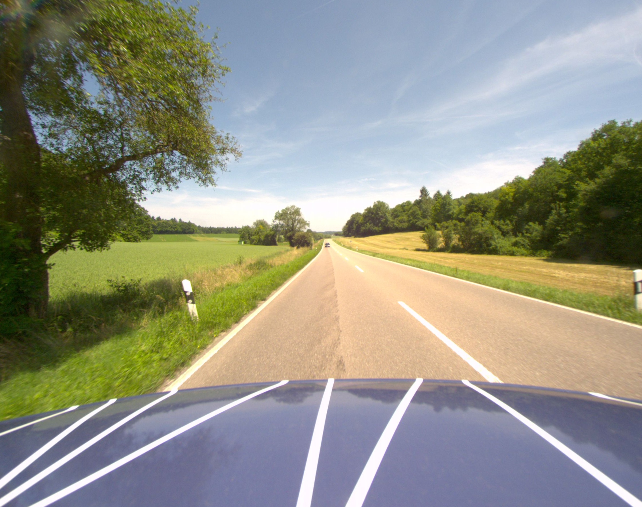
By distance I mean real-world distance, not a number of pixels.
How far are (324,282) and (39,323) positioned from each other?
861 cm

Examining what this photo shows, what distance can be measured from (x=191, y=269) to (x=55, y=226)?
17581 millimetres

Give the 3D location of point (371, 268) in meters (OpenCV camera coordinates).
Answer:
(3.40, 1.00, 17.36)

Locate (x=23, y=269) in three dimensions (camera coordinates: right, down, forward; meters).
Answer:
(-6.35, 0.34, 5.87)

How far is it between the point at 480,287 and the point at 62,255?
1219 centimetres

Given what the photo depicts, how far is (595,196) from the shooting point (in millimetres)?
32398

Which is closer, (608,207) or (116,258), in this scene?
(116,258)

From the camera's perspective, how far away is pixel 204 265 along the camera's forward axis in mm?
25680

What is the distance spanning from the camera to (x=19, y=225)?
5610 millimetres

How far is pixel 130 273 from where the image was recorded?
17235 mm

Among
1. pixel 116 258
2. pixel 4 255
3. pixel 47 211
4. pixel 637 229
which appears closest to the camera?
pixel 4 255

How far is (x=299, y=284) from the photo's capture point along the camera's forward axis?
11.2 m

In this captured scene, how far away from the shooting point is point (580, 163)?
51857 millimetres

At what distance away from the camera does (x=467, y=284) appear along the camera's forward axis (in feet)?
33.2

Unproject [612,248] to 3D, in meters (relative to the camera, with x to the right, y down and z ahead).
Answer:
(38.60, -0.62, 32.89)

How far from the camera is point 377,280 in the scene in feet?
38.7

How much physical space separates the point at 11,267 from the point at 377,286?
986cm

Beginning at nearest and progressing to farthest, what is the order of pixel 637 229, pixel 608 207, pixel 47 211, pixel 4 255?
pixel 4 255 < pixel 47 211 < pixel 637 229 < pixel 608 207

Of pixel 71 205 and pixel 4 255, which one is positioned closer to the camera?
pixel 4 255

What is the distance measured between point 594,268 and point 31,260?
3875 centimetres

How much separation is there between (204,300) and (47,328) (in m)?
4.24

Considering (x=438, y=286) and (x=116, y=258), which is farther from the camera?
(x=116, y=258)

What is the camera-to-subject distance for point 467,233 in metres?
53.1
